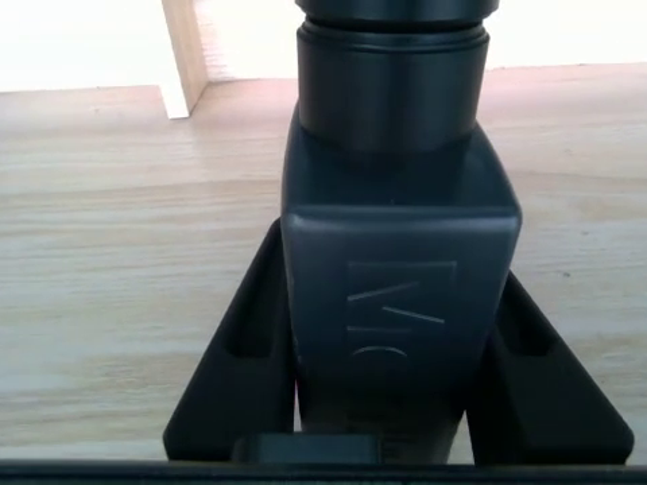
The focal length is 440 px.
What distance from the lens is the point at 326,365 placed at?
8.0 cm

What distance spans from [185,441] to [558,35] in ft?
1.49

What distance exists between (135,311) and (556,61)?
1.361 feet

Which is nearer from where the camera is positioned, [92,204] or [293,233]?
[293,233]

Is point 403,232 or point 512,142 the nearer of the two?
point 403,232

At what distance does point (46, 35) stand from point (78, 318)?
37.4cm

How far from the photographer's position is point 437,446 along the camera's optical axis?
9.6 centimetres

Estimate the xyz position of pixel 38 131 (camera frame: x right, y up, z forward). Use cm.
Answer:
(-23.3, 9.1, 36.9)

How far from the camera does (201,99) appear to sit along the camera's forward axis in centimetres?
41.3

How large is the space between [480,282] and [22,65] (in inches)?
21.43

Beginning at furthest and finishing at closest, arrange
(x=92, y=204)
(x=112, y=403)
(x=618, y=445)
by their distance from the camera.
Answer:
(x=92, y=204) > (x=112, y=403) > (x=618, y=445)

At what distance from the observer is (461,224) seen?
61 millimetres

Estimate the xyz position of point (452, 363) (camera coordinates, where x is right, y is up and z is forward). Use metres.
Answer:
(0.023, -0.022, 0.078)

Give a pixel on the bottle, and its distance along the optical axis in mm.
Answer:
(398, 256), 65 mm

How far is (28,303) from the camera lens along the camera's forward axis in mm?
208

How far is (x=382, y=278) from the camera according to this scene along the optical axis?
0.220 ft

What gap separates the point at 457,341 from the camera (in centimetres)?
7.4

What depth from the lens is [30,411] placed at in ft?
0.54
